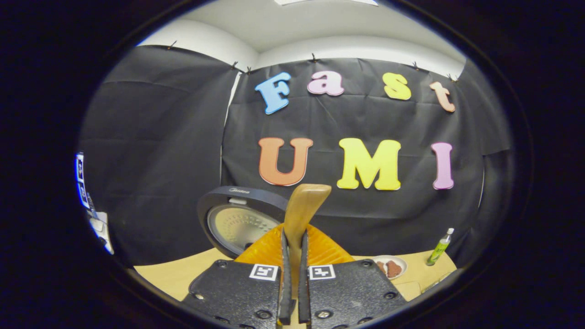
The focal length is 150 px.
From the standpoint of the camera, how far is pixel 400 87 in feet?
1.903

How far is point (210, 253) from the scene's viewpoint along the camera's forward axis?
18.20 inches

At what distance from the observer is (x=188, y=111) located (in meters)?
0.655

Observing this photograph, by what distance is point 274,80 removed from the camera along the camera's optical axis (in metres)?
0.822

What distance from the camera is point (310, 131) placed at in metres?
0.766

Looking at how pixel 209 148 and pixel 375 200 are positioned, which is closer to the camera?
pixel 375 200

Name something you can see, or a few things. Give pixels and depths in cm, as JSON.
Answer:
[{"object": "upright wooden spoon", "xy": [305, 205], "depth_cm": 10.1}]

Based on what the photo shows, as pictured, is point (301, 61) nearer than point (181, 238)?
No

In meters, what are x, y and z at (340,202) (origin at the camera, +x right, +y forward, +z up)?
(0.244, 0.688, -0.195)

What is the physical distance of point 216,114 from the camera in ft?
2.643

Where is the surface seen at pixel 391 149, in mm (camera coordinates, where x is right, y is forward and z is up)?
(520, 631, 108)

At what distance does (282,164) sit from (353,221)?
50.7 cm

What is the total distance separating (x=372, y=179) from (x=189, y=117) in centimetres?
109.8

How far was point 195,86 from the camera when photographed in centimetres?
65.0

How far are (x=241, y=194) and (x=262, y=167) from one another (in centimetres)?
60.1

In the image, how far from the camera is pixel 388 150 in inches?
25.09

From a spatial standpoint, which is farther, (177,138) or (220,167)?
(220,167)

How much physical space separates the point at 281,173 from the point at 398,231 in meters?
0.757
